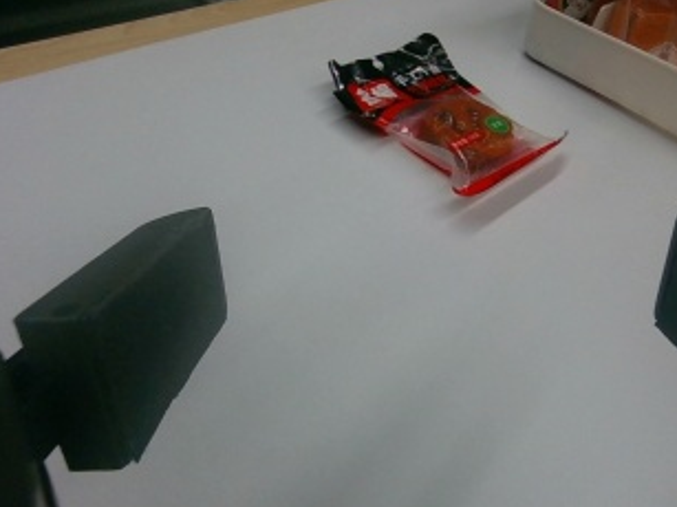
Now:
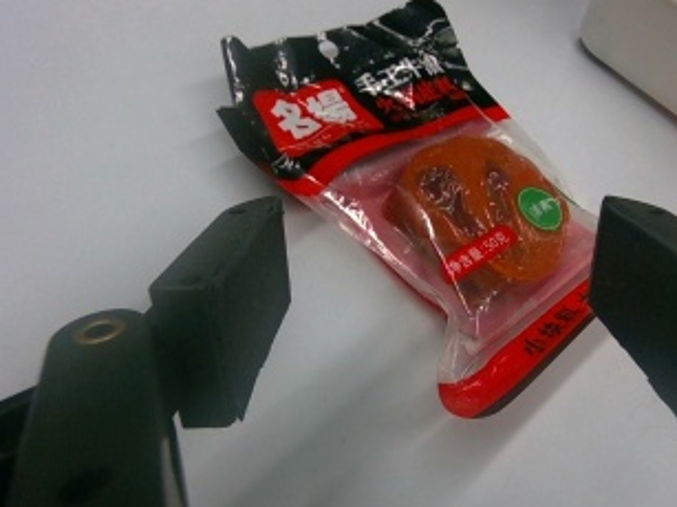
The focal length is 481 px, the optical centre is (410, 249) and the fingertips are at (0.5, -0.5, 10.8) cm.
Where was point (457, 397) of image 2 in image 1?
[460, 190]
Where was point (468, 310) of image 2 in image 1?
[463, 162]
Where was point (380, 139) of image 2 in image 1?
[411, 102]
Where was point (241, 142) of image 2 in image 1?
[347, 105]
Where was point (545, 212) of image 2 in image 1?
[499, 126]
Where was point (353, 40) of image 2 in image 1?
[391, 59]
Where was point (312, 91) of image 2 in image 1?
[372, 84]
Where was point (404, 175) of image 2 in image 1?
[427, 115]
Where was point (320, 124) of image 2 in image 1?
[380, 99]
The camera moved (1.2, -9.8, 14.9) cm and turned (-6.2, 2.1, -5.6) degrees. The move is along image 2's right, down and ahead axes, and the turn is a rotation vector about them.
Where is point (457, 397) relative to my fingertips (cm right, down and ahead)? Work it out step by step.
Same point in image 1: (460, 190)
Lens distortion: small
Corrected for the turn = (460, 190) rotated by (6.2, -2.1, 5.6) degrees = (451, 141)
Disparity in y = 141 - 397 = -256 px
Pixels from centre = 141 - 249 = -108 px
Depth = (focal length * move down - pixels from centre * move ahead) / disparity = (481 * (-9.8) - (-108) * 14.9) / (-256) = (-4713.8 - (-1609.2)) / (-256) = -3104.6 / (-256) = 12.1 cm
Right of the camera = (x - centre x) * depth / focal length = (457 - 410) * 12.1 / 481 = 1.2 cm
Down from the camera = (y - centre y) * depth / focal length = (397 - 249) * 12.1 / 481 = 3.7 cm
From the fingertips = (right, down, depth) - fingertips = (1.2, 3.7, 12.1) - (0.5, -0.5, 10.8) = (0.7, 4.2, 1.3) cm
Is that point where the fingertips would close? no
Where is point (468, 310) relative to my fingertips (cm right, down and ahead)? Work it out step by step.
Same point in image 1: (463, 162)
Lens distortion: small
Corrected for the turn = (463, 162) rotated by (6.2, -2.1, 5.6) degrees = (457, 112)
Disparity in y = 112 - 310 = -198 px
Pixels from centre = 112 - 249 = -137 px
Depth = (focal length * move down - pixels from centre * move ahead) / disparity = (481 * (-9.8) - (-137) * 14.9) / (-198) = (-4713.8 - (-2041.3)) / (-198) = -2672.5 / (-198) = 13.5 cm
Right of the camera = (x - centre x) * depth / focal length = (468 - 410) * 13.5 / 481 = 1.6 cm
Down from the camera = (y - centre y) * depth / focal length = (310 - 249) * 13.5 / 481 = 1.7 cm
From the fingertips = (right, down, depth) - fingertips = (1.6, 1.7, 13.5) - (0.5, -0.5, 10.8) = (1.1, 2.2, 2.7) cm
Is that point where the fingertips would close? no
